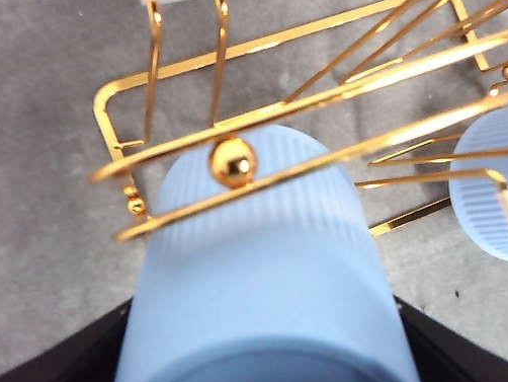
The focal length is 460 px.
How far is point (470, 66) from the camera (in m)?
0.299
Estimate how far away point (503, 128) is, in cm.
22.7
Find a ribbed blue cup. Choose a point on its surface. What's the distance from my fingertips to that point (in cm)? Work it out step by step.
Where the fingertips would meet: at (261, 310), depth ≈ 13.3 cm
Ribbed blue cup: at (266, 349), depth ≈ 7.2 cm
Forward = object depth − fingertip depth = 7.2 − 13.3 = -6.1 cm
Right of the fingertips ≈ 0.1 cm
Down from the fingertips ≈ -0.6 cm
Distance = √(forward² + right² + down²) = √((-6.1)² + 0.1² + (-0.6)²) = 6.1 cm
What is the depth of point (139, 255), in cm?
25.3
